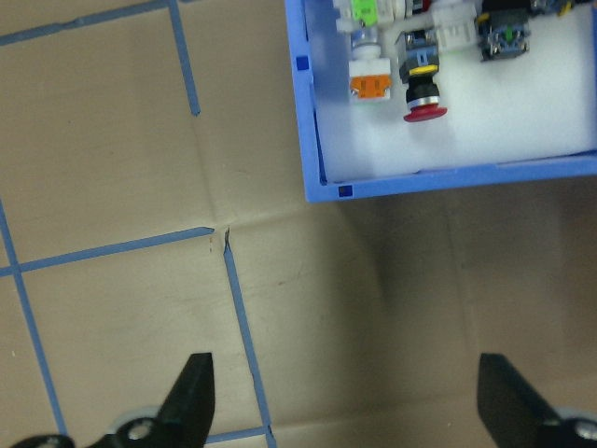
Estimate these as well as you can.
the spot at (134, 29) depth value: 18 in.
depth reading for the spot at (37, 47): 18 in.
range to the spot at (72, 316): 19 in.
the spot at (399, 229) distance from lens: 18 in.
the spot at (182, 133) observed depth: 18 in.
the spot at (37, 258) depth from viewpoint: 19 in.
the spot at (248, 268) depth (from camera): 19 in.
